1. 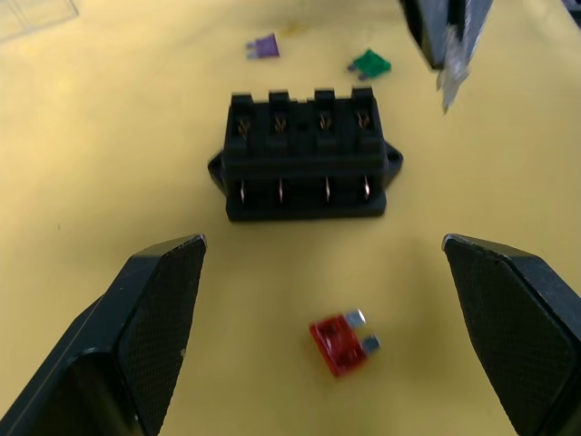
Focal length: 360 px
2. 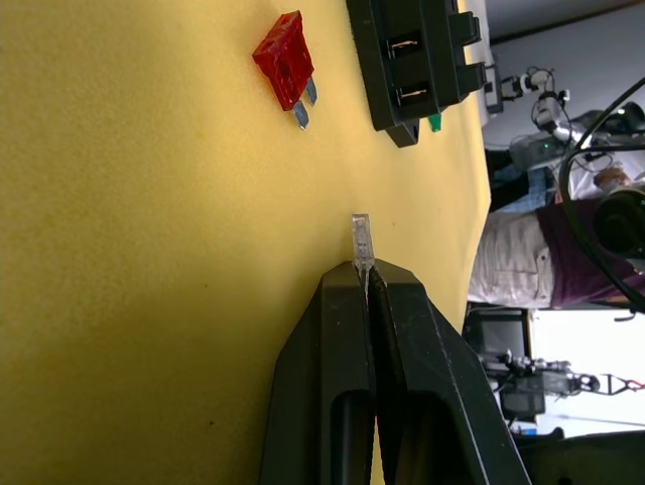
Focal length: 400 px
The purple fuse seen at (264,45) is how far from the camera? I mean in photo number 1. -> Roughly 0.206m.
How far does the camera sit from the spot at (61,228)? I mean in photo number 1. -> Roughly 0.147m.
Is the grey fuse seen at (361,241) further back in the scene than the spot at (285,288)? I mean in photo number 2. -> Yes.
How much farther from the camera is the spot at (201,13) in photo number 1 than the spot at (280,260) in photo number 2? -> 0.143m.
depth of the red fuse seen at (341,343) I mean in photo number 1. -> Roughly 0.111m.
